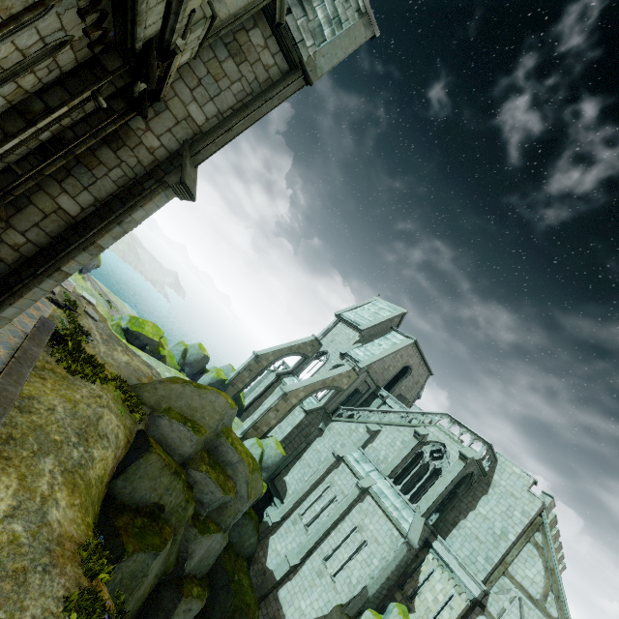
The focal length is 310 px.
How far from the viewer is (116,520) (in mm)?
11500

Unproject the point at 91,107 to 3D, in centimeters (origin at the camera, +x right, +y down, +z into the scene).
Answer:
(-522, -483, 741)

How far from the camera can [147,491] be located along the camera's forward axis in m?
12.9

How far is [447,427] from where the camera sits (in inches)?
890

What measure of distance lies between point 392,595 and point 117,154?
89.2 feet

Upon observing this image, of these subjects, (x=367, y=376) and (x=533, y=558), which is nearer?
(x=533, y=558)

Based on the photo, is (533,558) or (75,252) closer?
(75,252)

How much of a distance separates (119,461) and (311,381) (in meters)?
16.2

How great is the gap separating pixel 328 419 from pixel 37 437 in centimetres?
2235

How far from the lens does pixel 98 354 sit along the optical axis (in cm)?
1747

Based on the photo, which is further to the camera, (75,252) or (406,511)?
(406,511)

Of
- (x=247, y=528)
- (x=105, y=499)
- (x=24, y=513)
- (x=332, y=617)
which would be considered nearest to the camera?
(x=24, y=513)

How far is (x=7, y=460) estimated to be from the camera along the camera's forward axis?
8.36 meters

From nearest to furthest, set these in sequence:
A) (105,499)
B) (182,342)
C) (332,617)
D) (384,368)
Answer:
(105,499) < (332,617) < (182,342) < (384,368)

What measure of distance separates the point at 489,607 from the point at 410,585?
14.3ft

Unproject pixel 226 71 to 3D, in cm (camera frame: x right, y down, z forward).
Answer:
(-255, -735, 955)

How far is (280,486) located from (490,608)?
15.5 m

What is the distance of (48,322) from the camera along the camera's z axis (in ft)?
48.2

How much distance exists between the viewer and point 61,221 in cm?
881

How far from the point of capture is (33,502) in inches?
320

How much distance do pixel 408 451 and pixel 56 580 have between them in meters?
20.6

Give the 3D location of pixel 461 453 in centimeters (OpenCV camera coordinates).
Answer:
(1003, 946, 2038)

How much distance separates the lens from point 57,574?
7367mm
